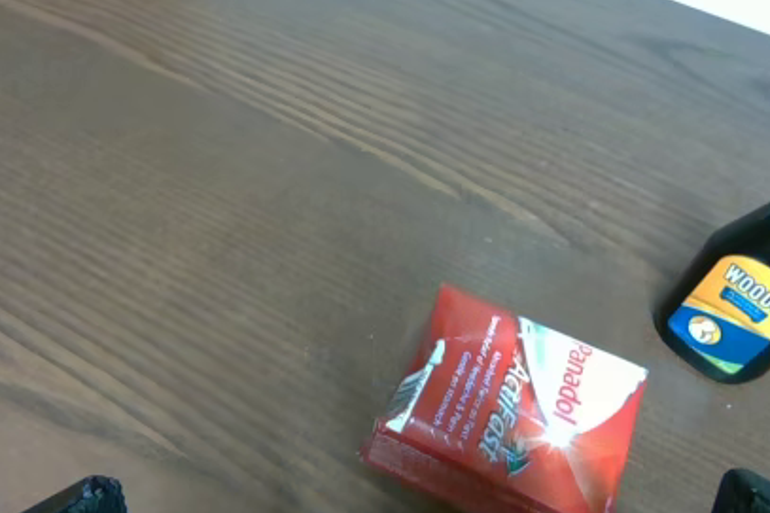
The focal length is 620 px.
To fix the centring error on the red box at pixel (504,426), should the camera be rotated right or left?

Right.

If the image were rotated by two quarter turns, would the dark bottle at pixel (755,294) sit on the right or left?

Left.

